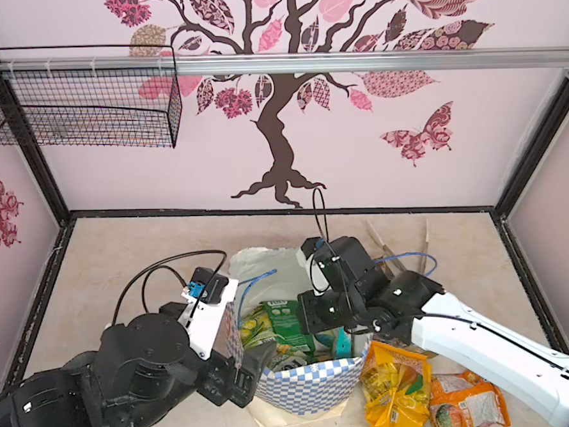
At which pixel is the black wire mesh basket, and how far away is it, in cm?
(89, 92), 95.7 cm
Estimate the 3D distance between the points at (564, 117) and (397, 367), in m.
0.68
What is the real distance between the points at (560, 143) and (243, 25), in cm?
75.9
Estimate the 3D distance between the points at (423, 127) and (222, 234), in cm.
55.9
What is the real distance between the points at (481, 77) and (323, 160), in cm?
39.1
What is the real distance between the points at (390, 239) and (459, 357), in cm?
66.3
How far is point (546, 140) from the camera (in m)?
1.07
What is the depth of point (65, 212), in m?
1.24
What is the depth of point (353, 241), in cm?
61.8
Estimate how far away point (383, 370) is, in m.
0.86
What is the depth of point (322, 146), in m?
1.15
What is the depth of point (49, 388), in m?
0.40
